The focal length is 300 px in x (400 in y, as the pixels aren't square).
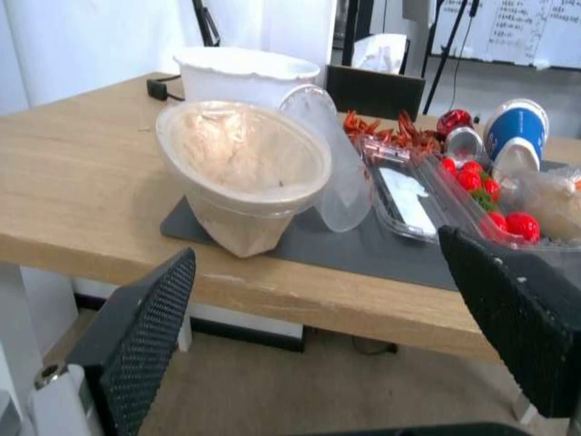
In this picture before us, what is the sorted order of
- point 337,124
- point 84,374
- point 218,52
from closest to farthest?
point 84,374 → point 337,124 → point 218,52

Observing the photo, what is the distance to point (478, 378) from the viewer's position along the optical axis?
3.696 feet

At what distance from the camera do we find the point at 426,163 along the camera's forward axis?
0.39 meters

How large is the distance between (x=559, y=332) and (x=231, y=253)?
212 mm

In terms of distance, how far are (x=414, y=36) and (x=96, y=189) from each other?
2.67 meters

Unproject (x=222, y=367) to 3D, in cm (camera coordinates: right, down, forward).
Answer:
(-24.2, 37.3, 103.4)

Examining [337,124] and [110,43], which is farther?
[110,43]

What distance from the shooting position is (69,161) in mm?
345

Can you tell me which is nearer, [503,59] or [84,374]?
[84,374]

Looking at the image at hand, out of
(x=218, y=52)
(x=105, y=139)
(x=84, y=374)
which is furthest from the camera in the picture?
(x=218, y=52)

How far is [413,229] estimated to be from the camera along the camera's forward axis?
0.26m

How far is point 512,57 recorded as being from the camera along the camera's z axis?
7.425 ft

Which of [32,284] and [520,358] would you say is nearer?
[520,358]

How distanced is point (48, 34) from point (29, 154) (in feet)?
2.18

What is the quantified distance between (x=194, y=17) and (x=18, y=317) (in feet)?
2.03

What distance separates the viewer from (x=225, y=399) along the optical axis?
0.95 metres

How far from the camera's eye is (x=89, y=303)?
1.15 meters

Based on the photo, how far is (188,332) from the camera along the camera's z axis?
106.9 cm

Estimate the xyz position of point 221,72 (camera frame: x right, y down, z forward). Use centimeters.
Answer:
(-8.6, -14.0, 35.8)

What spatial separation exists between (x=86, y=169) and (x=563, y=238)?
1.732ft

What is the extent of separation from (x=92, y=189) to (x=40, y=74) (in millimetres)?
817

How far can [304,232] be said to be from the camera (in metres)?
0.28

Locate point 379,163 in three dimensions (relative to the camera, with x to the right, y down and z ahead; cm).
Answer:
(11.8, -6.3, 39.8)
